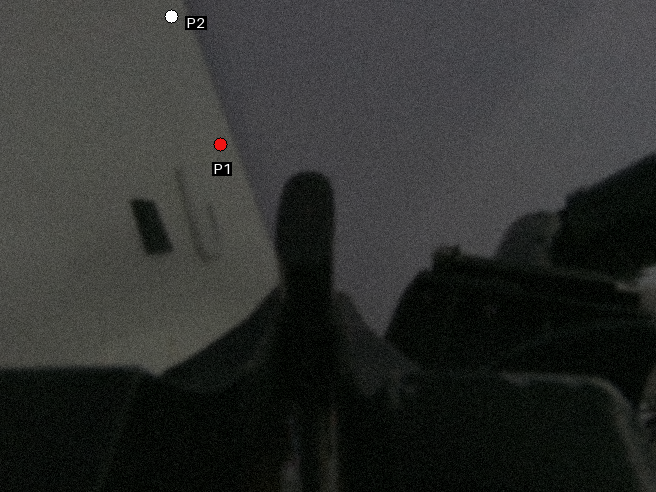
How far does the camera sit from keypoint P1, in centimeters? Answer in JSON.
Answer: {"value_cm": 73.6}
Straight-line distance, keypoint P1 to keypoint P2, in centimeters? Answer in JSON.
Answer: {"value_cm": 23.5}
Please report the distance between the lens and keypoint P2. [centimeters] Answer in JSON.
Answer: {"value_cm": 70.5}
